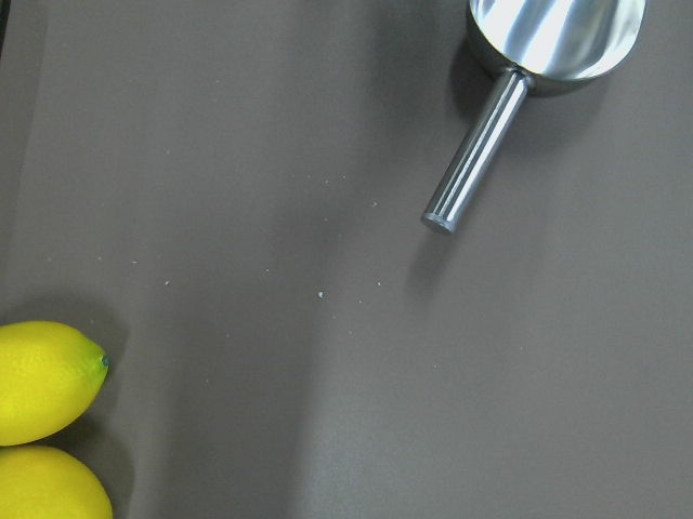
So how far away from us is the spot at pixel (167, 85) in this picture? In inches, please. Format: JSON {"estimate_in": 12.6}
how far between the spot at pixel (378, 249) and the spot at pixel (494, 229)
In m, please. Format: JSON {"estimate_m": 0.073}
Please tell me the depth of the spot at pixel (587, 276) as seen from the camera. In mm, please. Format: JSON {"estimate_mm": 310}
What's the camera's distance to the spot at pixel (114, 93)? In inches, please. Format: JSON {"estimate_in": 12.6}
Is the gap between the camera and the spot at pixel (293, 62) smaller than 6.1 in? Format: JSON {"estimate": false}
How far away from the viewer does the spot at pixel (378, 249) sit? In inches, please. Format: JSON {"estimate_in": 12.4}
